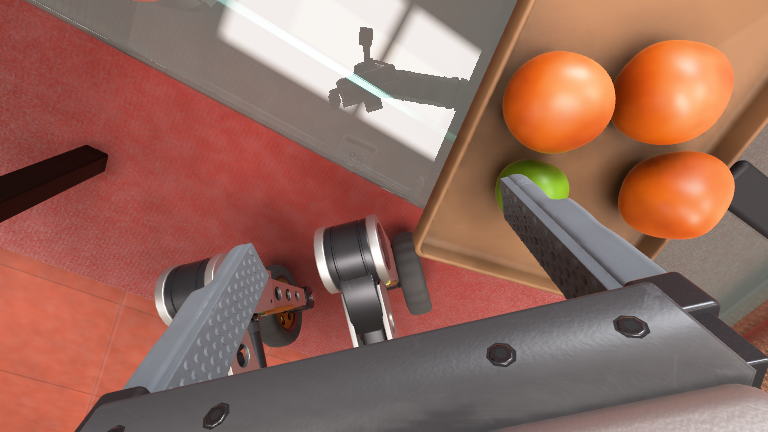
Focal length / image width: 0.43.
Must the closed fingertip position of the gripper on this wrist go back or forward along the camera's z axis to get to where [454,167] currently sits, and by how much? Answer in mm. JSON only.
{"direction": "forward", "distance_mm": 190}

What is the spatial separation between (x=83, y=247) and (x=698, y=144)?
4.102ft

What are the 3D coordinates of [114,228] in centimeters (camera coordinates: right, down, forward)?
(-68.6, 3.2, 86.9)

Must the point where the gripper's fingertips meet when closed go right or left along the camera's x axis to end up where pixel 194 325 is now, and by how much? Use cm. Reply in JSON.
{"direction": "left", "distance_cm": 5.7}

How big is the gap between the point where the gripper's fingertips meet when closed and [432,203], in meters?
0.23

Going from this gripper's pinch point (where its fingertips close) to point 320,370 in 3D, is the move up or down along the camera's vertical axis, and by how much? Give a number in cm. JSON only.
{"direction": "down", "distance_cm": 2.2}

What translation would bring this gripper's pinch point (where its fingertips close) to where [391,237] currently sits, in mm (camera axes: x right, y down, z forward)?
(23, 52, 766)

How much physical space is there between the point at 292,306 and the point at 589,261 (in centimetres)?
73.8

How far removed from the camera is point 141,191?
0.83m

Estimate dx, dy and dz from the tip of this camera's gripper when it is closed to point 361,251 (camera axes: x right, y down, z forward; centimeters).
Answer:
(-2.7, 4.2, 30.7)

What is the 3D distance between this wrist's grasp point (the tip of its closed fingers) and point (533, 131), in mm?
202

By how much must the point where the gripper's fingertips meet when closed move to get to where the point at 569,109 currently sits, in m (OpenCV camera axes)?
(0.149, -0.090, 0.116)

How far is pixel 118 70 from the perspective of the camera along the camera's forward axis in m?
0.71

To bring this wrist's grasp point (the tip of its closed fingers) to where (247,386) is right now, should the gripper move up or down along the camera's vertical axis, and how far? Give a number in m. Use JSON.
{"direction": "down", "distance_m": 0.026}

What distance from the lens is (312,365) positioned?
6.4 centimetres

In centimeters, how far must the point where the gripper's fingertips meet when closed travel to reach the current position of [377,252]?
30.5

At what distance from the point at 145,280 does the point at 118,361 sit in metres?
0.39

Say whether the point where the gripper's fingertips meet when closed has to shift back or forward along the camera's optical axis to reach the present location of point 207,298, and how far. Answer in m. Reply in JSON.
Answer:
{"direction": "back", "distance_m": 0.034}

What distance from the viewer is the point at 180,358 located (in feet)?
0.32

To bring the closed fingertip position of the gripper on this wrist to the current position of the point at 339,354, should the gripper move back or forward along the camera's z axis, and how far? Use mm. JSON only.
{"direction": "back", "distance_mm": 88}
